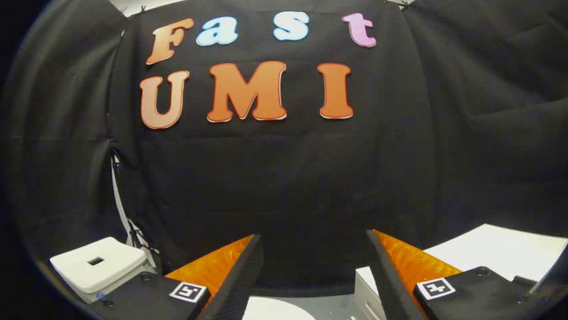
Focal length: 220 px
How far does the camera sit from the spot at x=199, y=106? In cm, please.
107.3
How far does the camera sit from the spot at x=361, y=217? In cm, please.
105.5
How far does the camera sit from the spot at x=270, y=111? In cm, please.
105.3
